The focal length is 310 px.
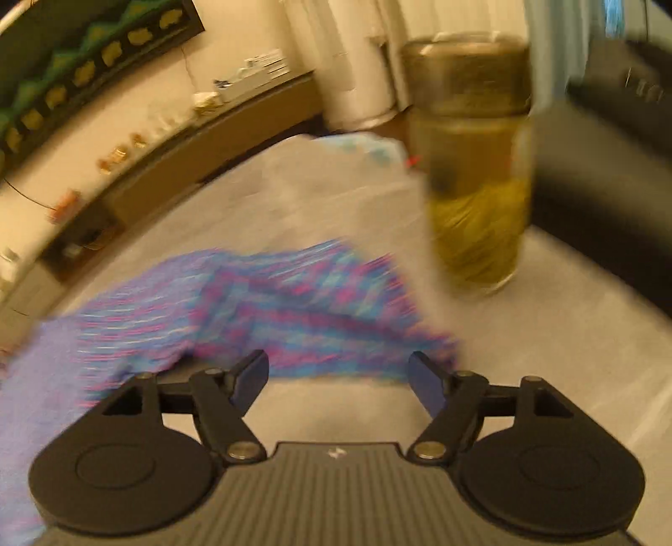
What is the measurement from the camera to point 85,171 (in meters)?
1.250

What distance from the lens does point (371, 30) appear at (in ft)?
4.064

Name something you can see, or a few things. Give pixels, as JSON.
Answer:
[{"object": "tall glass jar", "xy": [474, 168]}]

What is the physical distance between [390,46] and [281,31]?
67.4 centimetres

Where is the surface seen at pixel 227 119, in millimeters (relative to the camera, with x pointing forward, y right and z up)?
(1282, -552, 832)

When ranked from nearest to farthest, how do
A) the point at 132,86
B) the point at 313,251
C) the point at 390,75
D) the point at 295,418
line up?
the point at 295,418, the point at 313,251, the point at 132,86, the point at 390,75

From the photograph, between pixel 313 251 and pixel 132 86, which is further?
pixel 132 86

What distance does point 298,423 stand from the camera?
15.0cm

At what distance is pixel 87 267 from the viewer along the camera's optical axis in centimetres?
122.8

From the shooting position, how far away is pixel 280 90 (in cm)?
133.3

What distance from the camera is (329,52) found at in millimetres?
1289

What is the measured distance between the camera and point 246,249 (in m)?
0.261

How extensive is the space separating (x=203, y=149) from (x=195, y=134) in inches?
3.61

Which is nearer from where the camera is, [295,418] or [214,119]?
[295,418]

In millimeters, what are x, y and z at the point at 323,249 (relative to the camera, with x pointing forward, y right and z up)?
(228, -13, 31)

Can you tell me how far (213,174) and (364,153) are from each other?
4.515 feet

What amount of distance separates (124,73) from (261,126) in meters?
0.868

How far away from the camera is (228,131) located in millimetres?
1321
